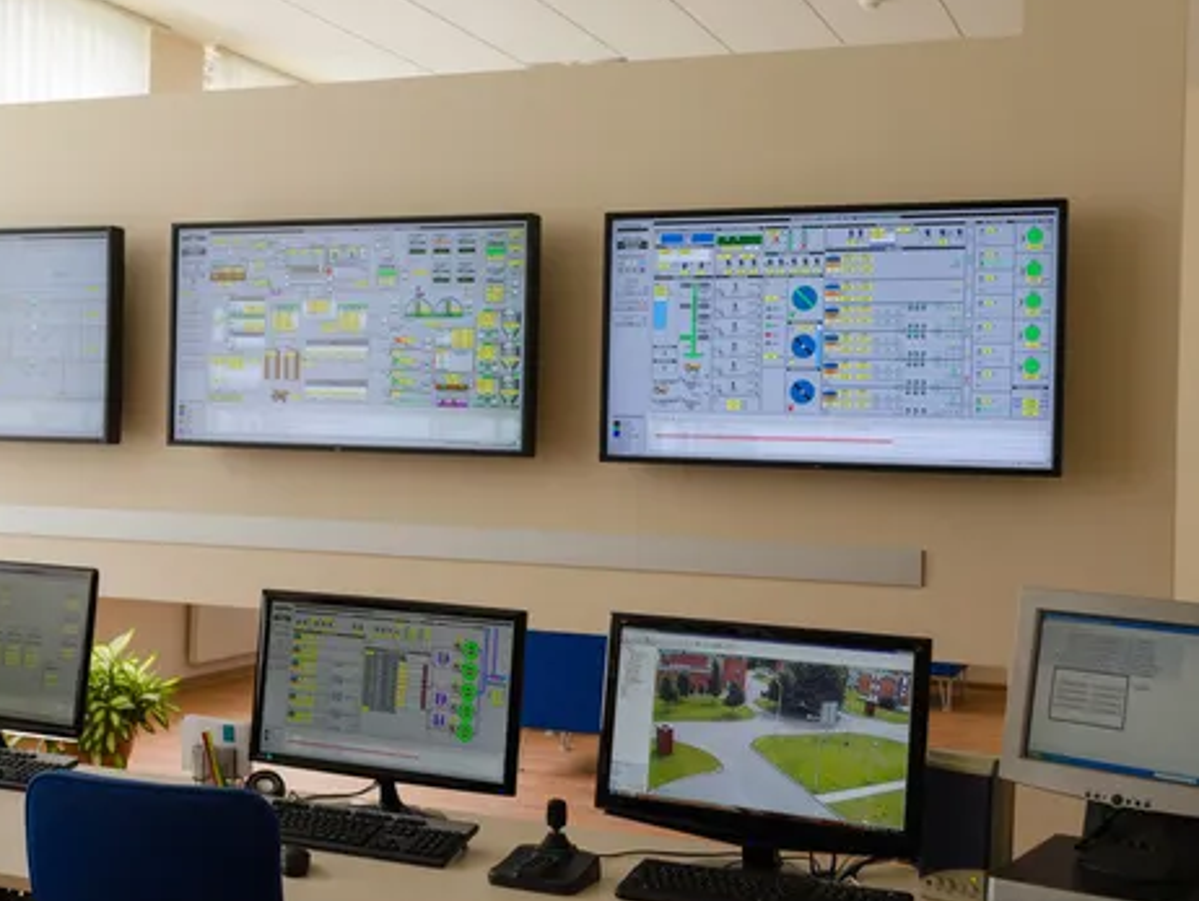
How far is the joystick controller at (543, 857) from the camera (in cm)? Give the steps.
Edge pixels: (488, 873), (600, 873)
Physical span ≈ 19.3 cm
Apparent span = 600 - 488 = 112 px
Focal length ≈ 1670 px
Distance = focal length * physical span / apparent span = 1670 * 19.3 / 112 = 287.8 cm
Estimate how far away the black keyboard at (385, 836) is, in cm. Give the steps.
Edge pixels: (272, 808), (472, 838)
Physical span ≈ 36.5 cm
Apparent span = sqrt((472 - 272)^2 + (838 - 808)^2) = 202 px
Distance = focal length * physical span / apparent span = 1670 * 36.5 / 202 = 301.8 cm
